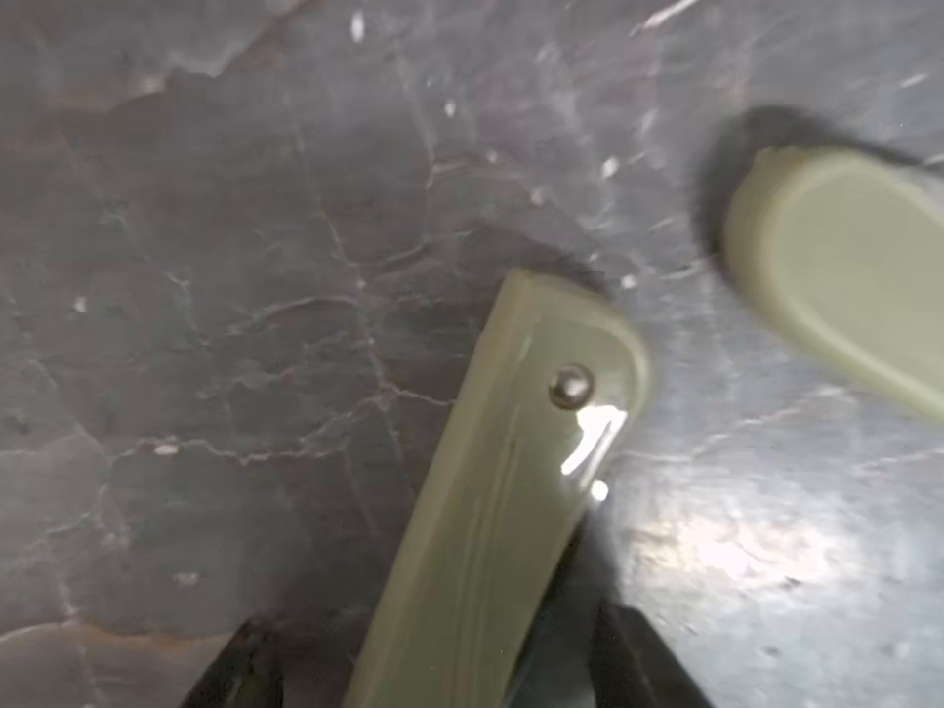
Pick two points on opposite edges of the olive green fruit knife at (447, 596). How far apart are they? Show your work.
Real size ≈ 2.0 cm
Edge pixels: (390, 574), (530, 628)
Size in pixels = √((530 - 390)² + (628 - 574)²) = 150 px
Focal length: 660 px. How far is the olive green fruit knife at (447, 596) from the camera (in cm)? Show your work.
Distance from the camera = focal length · real size / size in pixels = 660 · 2.0 / 150 = 8.8 cm
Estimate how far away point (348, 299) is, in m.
0.090
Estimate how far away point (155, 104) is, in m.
0.087
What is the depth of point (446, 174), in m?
0.087
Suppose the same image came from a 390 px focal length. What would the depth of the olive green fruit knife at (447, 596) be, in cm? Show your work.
Distance from the camera = focal length · real size / size in pixels = 390 · 2.0 / 150 = 5.2 cm
